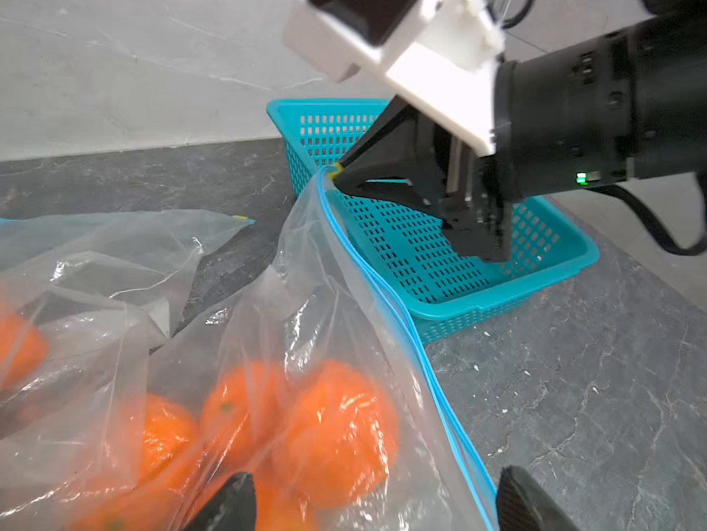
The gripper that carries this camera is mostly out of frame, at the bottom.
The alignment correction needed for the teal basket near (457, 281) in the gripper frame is 10.0 centimetres to the right and 11.7 centimetres down.
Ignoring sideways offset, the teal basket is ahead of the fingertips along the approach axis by 35.0 centimetres.
